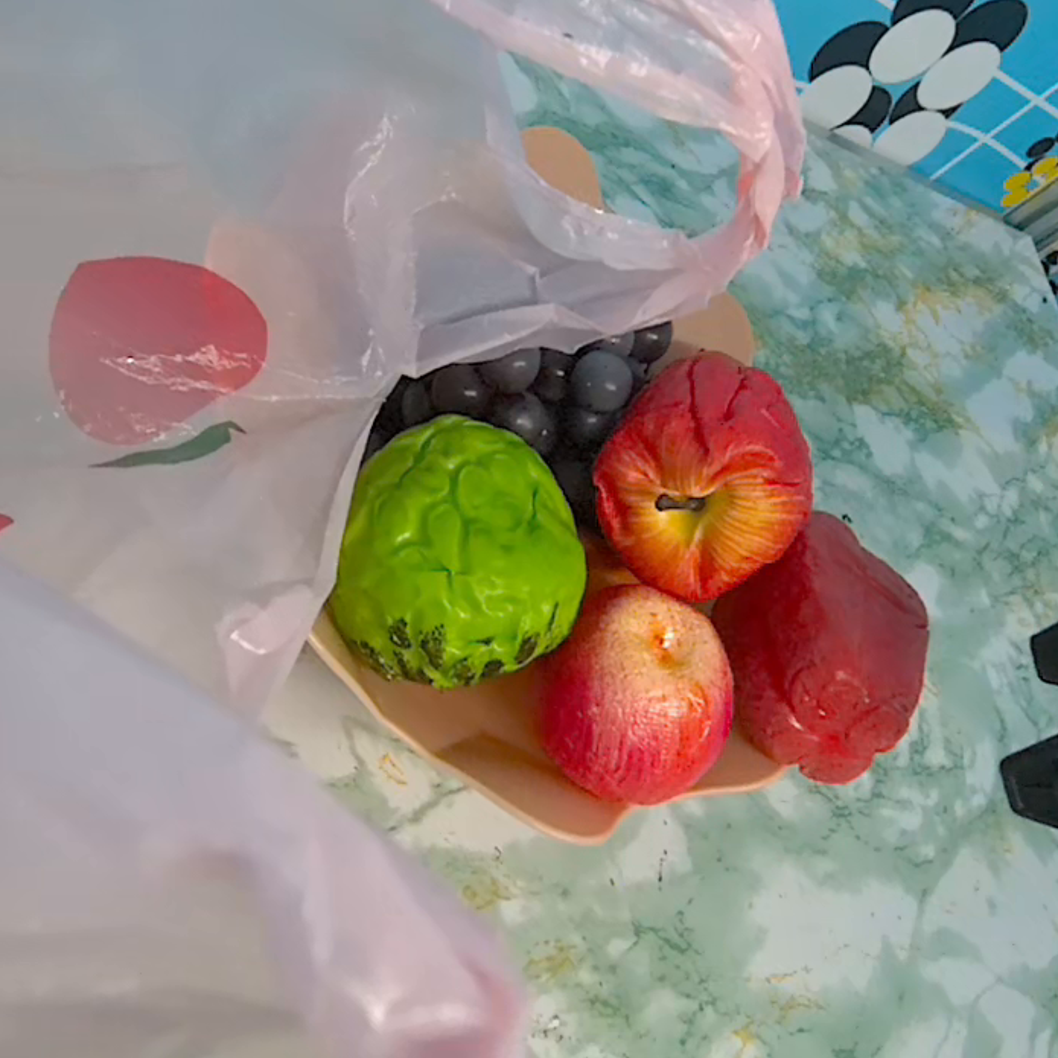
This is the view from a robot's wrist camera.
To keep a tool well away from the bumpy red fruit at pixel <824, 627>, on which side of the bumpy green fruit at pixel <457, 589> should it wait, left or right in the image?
Left.
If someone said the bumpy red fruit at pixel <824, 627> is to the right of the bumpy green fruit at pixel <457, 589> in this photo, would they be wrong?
No.
